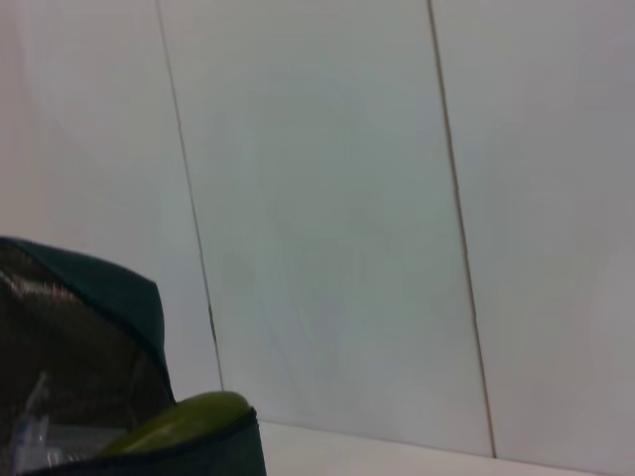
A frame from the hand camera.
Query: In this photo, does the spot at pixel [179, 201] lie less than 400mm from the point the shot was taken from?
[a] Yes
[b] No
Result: b
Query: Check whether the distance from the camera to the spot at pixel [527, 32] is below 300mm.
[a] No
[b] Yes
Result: a
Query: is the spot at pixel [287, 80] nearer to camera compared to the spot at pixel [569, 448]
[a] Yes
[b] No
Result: b
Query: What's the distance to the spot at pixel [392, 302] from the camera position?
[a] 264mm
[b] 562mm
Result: b
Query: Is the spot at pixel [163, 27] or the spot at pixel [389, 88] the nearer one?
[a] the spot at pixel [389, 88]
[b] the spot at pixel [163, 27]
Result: a
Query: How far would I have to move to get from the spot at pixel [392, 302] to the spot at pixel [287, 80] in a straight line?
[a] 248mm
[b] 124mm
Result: a
